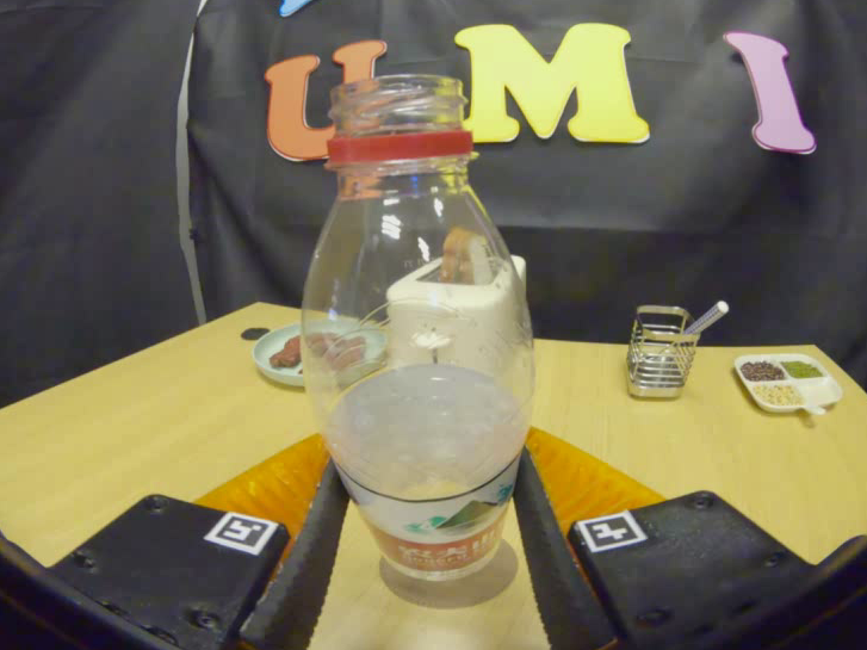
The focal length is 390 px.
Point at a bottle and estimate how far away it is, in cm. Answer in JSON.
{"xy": [414, 311], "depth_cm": 8.3}
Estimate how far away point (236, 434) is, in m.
0.356
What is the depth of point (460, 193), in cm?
9.1
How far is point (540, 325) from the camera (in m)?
0.670
